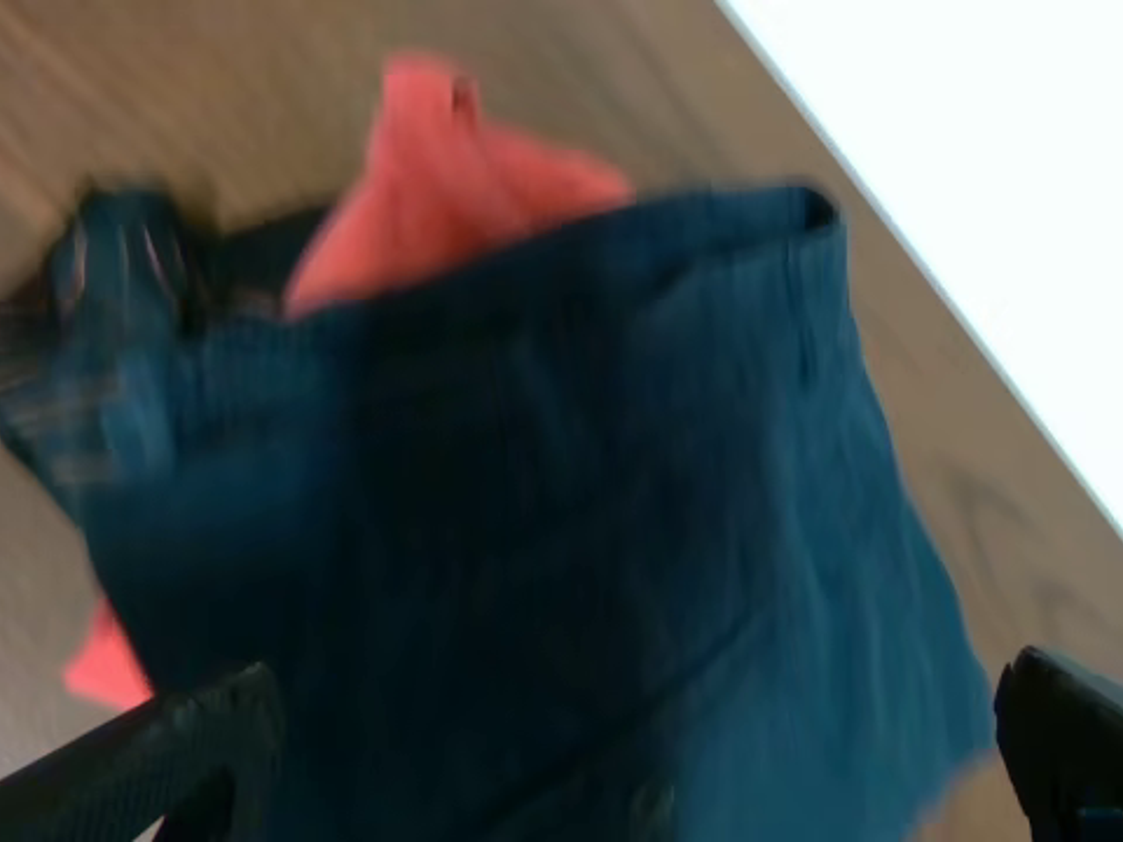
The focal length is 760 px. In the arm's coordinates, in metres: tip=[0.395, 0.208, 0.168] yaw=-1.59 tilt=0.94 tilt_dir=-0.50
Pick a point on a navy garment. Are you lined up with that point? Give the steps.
Navy garment: pixel (508, 494)
Spot straight below the gripper: (398, 686)
Offset right in the image ≈ 0.021 m
Offset up in the image ≈ 0.047 m
Image right, in the arm's axes = (cos(yaw), sin(yaw)) = (cos(-1.59), sin(-1.59)) = (-0.019, -1.000)
Image up, in the arm's axes = (-sin(yaw), cos(yaw)) = (1.000, -0.019)
Move = offset right * image right + offset up * image up = 0.021 * (-0.019, -1.000) + 0.047 * (1.000, -0.019) = (0.047, -0.022) m
Target = tip + move = (0.395, 0.208) + (0.047, -0.022) = (0.442, 0.186) m
Distance to move = sqrt(0.047^2 + (-0.022)^2) = 0.052 m
Lined up (within 0.02 m)? 0.052 >= 0.02, so no
